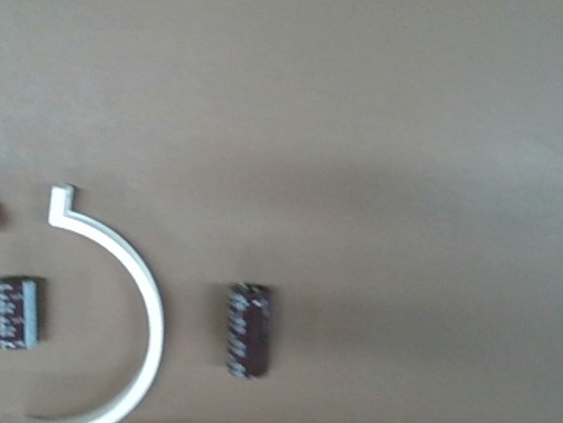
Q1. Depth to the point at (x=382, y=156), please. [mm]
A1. 438 mm

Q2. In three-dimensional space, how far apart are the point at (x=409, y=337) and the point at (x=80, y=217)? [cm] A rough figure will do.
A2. 25 cm

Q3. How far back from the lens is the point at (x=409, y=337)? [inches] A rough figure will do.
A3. 18 in

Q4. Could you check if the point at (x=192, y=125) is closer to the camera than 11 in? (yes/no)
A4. no

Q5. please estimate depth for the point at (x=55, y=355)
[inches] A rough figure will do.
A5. 17 in

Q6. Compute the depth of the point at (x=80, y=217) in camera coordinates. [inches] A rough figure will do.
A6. 16 in

